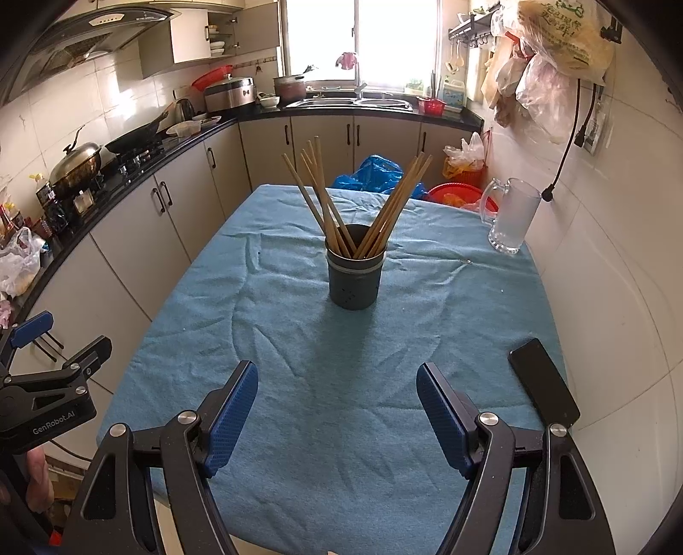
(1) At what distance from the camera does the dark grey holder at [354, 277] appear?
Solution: 33.7 centimeters
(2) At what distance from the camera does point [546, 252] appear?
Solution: 56.8 centimeters
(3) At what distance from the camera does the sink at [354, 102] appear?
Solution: 133.6 centimeters
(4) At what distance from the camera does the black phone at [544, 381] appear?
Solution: 28.6 centimeters
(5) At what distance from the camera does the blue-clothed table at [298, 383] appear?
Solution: 31.7 centimeters
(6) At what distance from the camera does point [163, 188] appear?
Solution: 90.7 centimeters
